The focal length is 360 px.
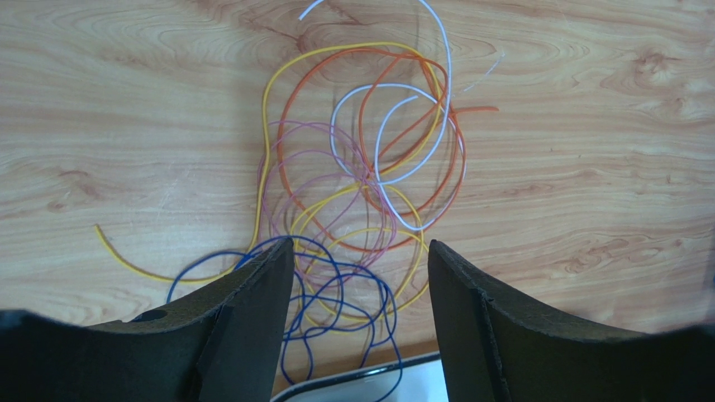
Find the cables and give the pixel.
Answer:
[361, 168]

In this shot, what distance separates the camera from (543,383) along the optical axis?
0.055 m

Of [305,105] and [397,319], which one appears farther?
[397,319]

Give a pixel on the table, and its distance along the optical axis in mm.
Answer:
(126, 125), 215 mm

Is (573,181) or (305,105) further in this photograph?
(573,181)

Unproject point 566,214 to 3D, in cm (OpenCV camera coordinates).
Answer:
(19.2, 1.0, 34.0)

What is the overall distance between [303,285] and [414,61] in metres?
0.184

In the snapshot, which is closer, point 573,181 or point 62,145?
point 62,145

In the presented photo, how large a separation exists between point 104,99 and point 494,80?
0.267 meters

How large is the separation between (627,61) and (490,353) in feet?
1.172

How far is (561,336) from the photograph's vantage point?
5.3 centimetres

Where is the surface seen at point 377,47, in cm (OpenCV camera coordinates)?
(1.0, -10.8, 25.0)

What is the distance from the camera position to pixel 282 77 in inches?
9.28

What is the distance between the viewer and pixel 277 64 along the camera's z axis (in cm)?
23.3

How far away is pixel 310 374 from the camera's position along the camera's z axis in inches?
11.63

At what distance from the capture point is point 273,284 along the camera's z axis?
0.371 feet

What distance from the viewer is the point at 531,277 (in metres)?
0.346

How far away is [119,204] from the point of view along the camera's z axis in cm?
22.4

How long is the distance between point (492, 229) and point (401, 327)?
11.6 centimetres
